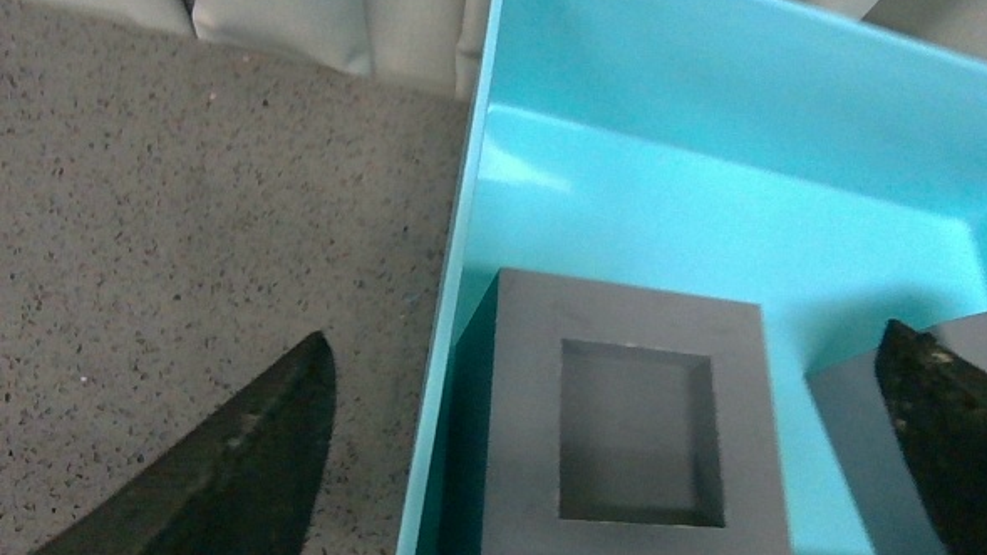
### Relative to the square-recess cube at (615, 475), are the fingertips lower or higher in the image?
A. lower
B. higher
B

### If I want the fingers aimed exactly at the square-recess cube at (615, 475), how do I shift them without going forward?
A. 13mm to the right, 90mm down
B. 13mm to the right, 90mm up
A

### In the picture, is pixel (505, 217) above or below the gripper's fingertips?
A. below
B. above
B

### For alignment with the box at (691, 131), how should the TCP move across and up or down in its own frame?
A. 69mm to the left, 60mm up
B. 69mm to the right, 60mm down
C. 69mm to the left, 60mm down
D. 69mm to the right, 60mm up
B

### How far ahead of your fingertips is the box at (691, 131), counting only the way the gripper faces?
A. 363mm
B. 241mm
B

